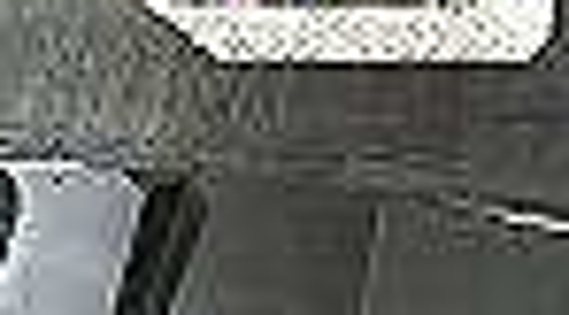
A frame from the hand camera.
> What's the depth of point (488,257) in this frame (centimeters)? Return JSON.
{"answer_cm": 42.5}
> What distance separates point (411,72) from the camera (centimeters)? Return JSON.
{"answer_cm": 74.5}
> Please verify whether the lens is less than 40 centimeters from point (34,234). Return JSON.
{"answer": false}
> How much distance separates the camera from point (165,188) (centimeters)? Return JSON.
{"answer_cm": 54.3}
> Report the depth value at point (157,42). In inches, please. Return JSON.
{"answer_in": 34.5}
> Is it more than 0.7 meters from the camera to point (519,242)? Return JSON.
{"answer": false}
